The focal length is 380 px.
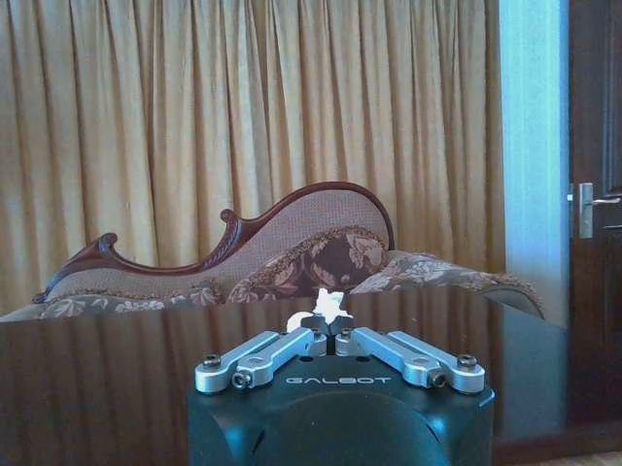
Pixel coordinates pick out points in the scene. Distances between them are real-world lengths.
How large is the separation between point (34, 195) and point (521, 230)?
2.75 meters

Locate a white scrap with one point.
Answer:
(328, 303)

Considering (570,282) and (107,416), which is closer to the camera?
(107,416)

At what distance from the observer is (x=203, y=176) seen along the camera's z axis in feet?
7.66

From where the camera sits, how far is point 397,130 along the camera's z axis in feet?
8.14

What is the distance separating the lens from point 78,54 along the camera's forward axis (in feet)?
7.19

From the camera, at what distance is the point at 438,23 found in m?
2.48

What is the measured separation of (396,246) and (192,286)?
54.60 inches

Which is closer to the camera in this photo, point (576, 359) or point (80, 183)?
point (576, 359)

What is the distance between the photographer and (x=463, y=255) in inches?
102.56

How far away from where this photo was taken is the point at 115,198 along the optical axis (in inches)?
89.82

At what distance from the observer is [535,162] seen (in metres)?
1.89

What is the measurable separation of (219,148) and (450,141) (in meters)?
1.51

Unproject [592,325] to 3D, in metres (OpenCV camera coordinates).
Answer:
(1.267, 0.402, 1.677)

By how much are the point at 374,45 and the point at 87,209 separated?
204.9 cm

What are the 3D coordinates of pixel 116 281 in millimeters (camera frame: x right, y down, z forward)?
(-868, 208, 1723)

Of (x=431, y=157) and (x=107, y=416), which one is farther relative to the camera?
(x=431, y=157)

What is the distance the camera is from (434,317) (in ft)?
1.79
